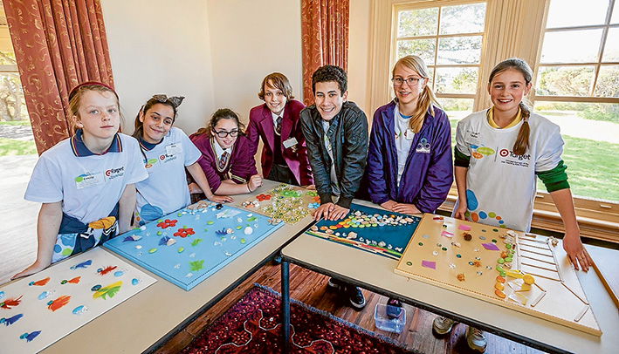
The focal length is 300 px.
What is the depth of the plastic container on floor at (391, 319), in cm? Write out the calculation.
Endpoints: (373, 318), (405, 318)
Actual span ~ 19.9 cm
Span in pixels = 405 - 373 = 32 px
Distance = focal length * actual span / span in pixels = 300 * 19.9 / 32 = 186.6 cm
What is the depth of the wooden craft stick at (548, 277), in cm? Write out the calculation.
Endpoints: (523, 271), (560, 279)
Actual span ~ 12.9 cm
Span in pixels = sqrt((560 - 523)**2 + (279 - 271)**2) = 38 px
Distance = focal length * actual span / span in pixels = 300 * 12.9 / 38 = 101.8 cm
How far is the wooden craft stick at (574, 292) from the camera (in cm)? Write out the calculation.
Endpoints: (562, 282), (589, 305)
Actual span ~ 11.0 cm
Span in pixels = sqrt((589 - 562)**2 + (305 - 282)**2) = 35 px
Distance = focal length * actual span / span in pixels = 300 * 11.0 / 35 = 94.3 cm
